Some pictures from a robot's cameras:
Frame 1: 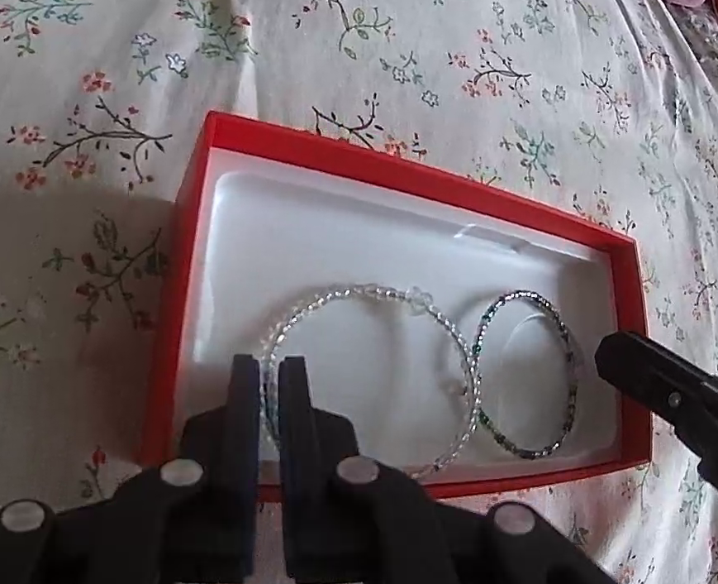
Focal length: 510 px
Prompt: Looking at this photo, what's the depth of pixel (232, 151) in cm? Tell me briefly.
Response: About 13.3 centimeters.

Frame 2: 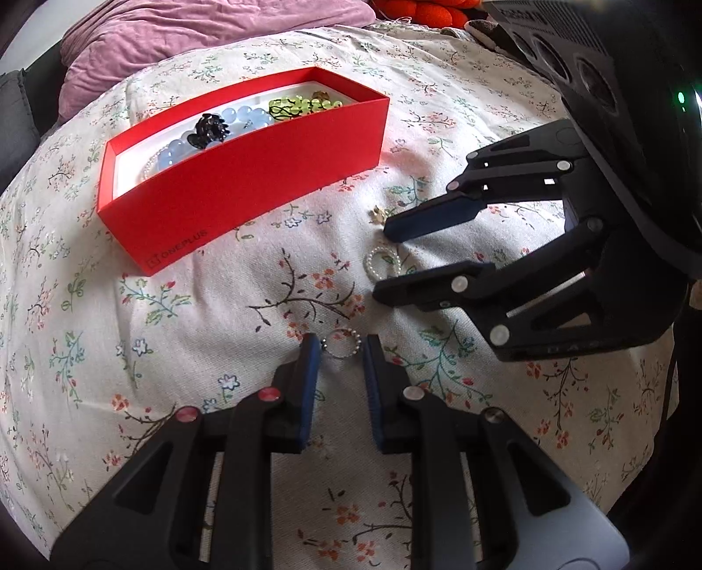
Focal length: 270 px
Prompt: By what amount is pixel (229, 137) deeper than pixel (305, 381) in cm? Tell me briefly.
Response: by 6.1 centimeters

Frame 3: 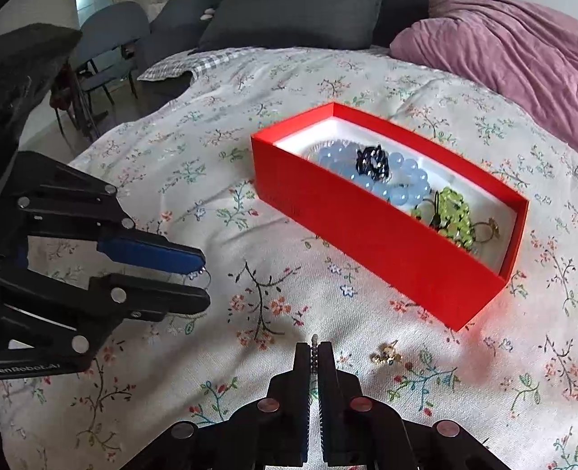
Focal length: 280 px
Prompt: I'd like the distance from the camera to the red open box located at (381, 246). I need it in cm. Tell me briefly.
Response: About 14.9 centimeters.

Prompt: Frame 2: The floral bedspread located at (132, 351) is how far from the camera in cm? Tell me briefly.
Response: Roughly 10.1 centimeters.

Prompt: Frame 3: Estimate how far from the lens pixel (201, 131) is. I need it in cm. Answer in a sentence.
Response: I'd estimate 31.9 centimeters.

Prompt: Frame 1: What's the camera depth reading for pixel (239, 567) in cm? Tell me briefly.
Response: Around 6.6 centimeters.

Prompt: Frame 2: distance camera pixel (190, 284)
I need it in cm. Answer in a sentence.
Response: I'd say 12.8 centimeters.

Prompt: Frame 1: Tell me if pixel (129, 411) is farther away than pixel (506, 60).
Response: No

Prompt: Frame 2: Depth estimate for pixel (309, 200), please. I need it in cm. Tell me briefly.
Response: 16.3 centimeters or so.

